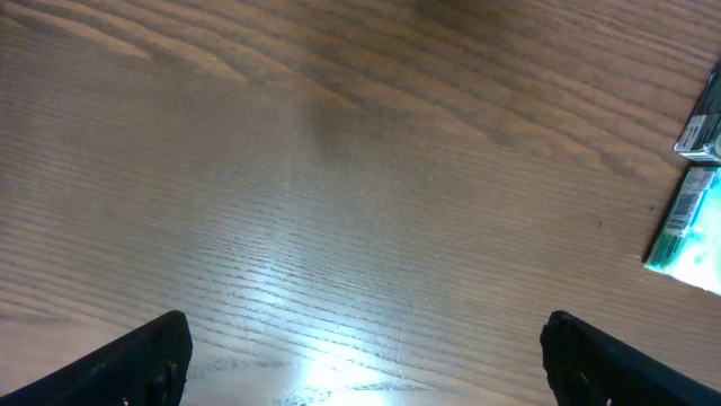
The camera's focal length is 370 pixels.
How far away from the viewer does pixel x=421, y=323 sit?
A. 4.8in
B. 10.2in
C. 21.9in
B
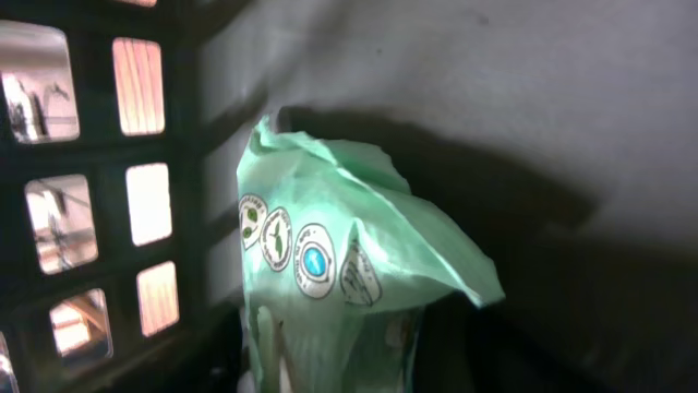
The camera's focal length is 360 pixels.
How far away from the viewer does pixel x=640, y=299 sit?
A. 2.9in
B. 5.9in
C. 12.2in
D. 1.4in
A
